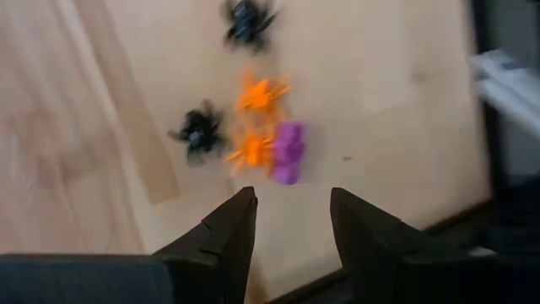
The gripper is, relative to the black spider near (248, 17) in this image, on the right.
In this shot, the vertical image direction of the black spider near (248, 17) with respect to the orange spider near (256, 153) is up.
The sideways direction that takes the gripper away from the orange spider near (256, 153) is right.
